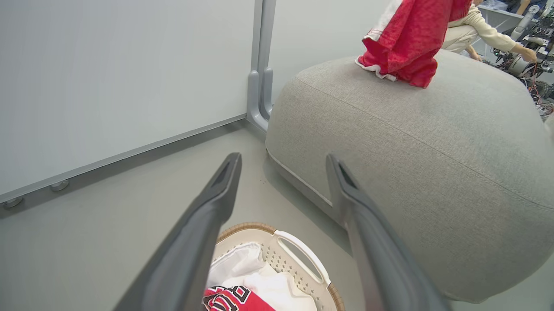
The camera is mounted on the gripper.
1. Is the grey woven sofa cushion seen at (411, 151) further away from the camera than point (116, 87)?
No.
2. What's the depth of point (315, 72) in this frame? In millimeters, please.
The depth is 473 millimeters.
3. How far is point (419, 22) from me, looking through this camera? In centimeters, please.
35.2 centimeters from the camera.
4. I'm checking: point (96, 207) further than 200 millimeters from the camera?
Yes.
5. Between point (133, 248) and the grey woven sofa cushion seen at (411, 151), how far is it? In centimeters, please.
The distance is about 57.1 centimeters.
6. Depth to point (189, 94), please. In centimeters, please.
It's about 58.8 centimeters away.
